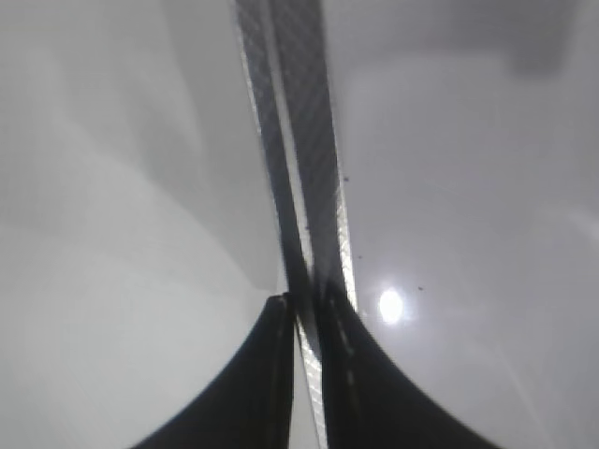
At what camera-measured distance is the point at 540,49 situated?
0.339ft

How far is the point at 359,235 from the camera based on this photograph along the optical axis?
0.120 meters

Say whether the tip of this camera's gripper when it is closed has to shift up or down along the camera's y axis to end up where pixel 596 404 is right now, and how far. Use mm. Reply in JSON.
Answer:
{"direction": "down", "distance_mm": 30}

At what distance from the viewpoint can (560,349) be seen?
0.147 m

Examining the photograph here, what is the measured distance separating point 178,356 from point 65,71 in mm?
89

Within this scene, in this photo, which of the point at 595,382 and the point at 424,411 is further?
the point at 595,382

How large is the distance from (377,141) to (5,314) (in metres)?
0.120

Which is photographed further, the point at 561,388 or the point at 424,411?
the point at 561,388

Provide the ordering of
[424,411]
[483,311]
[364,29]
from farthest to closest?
1. [483,311]
2. [364,29]
3. [424,411]

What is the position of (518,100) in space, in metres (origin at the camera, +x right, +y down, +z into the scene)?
(0.051, -0.025, 0.108)

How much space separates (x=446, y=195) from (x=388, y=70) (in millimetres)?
36

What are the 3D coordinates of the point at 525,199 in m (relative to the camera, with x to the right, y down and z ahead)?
(0.059, -0.002, 0.120)

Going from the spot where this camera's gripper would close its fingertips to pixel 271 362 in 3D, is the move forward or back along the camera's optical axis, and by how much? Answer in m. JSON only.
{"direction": "back", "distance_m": 0.035}

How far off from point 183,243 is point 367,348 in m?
0.062

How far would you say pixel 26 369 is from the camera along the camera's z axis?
0.490 ft

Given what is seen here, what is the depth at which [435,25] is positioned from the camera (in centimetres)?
10.1

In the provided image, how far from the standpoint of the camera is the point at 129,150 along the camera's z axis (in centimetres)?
11.5

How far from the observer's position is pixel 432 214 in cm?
12.2

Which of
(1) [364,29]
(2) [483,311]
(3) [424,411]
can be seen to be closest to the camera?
(3) [424,411]

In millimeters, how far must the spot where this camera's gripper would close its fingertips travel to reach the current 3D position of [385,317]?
27

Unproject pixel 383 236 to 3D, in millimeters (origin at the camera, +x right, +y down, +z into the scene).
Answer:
(23, 7, 125)

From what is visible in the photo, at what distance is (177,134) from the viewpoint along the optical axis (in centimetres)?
11.3

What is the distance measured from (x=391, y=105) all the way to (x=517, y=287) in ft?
0.220

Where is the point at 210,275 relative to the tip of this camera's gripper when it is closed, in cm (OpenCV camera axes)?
(-2.8, -1.6, 1.2)

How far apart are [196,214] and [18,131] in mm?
47

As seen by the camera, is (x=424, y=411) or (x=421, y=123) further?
(x=421, y=123)

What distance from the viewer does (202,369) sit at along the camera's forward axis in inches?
5.87
